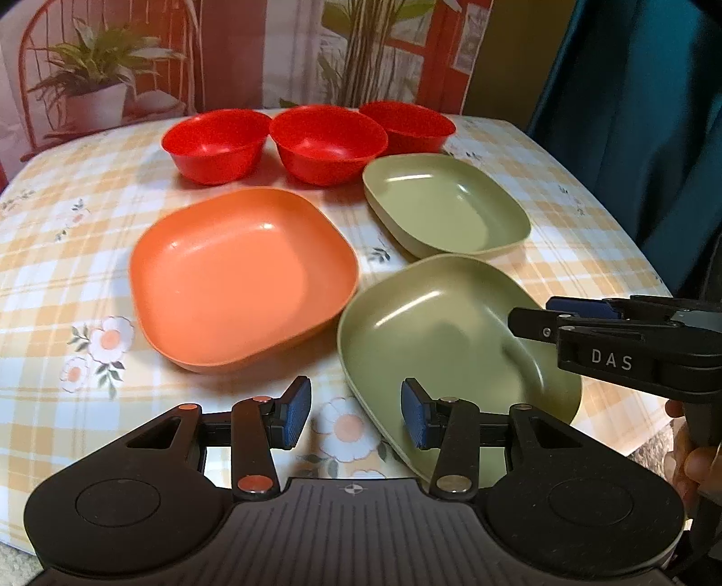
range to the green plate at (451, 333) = 193 millimetres
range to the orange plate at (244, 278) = 219 millimetres
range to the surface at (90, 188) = 269 millimetres
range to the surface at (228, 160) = 255 millimetres
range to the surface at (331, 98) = 504 millimetres
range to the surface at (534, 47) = 468 millimetres
